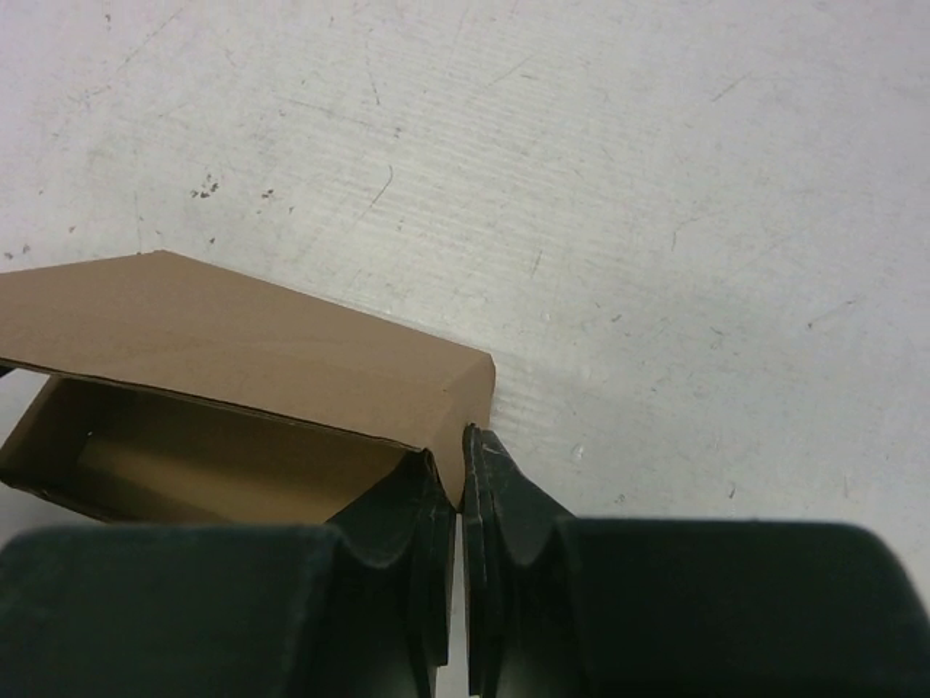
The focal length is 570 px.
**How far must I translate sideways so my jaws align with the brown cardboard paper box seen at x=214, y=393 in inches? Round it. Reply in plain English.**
Compared with the fingertips, the brown cardboard paper box sits off to the side by 2 in left.

